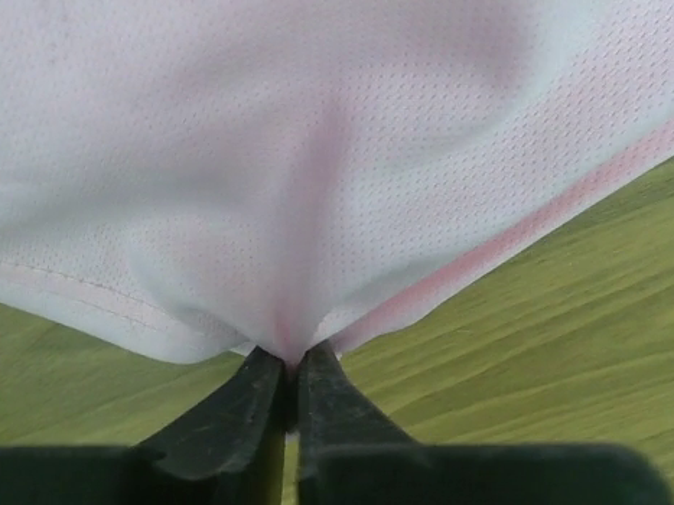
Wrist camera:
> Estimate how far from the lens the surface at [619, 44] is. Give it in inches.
~4.7 in.
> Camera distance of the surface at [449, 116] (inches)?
~4.8 in.
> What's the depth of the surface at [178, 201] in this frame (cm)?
~12.8 cm.
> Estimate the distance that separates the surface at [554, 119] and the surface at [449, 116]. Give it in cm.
~2.4 cm.
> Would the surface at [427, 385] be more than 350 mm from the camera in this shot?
Nope.
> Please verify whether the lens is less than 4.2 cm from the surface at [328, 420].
Nope.
